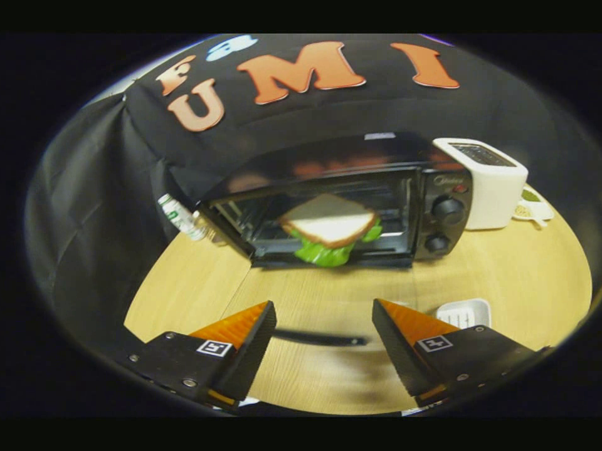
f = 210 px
> what is distance of the surface at <177, 300> to the camera
Measure in centimetres.
43.2 centimeters
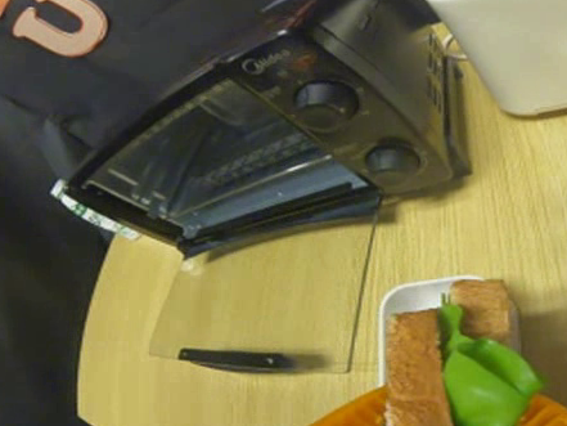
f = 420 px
> what is distance of the surface at <442, 269> to the camera
Measure in centimetres.
25.4 centimeters
